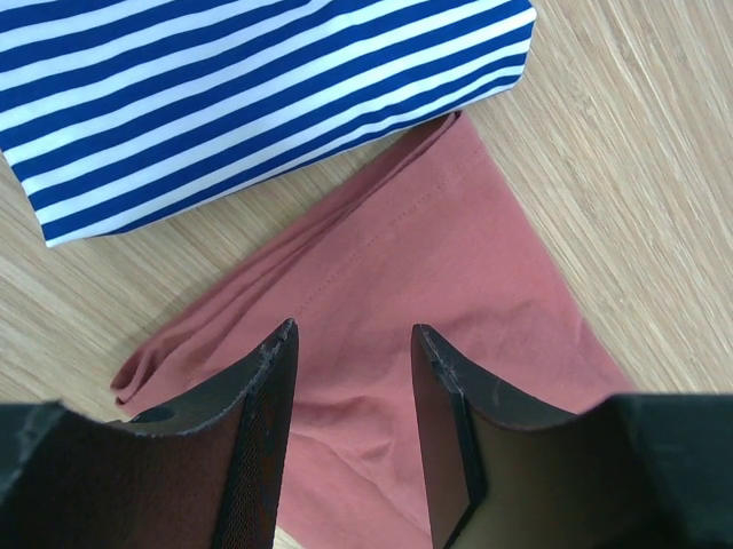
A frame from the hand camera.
- What's the distance from my viewpoint to the point at 553,153?
A: 225 millimetres B: 446 millimetres
- A
- Taking 20 millimetres as the threshold, is the point at 69,434 beyond it from the camera?
A: Yes B: No
- A
- The point at 281,130 or the point at 369,207, which one's closer?
A: the point at 281,130 B: the point at 369,207
- A
- Which object, the point at 291,522 or the point at 630,442, has more distance to the camera?
A: the point at 630,442 B: the point at 291,522
- B
- How far is the point at 630,442 located from the point at 281,130?
A: 212 millimetres B: 461 millimetres C: 312 millimetres D: 144 millimetres
- D
- What distance separates the point at 545,58 from the camera?
A: 148 millimetres B: 304 millimetres C: 213 millimetres
- C
- What is the direct line distance between the point at 291,522 and the point at 69,434?
A: 429 millimetres B: 217 millimetres
- B
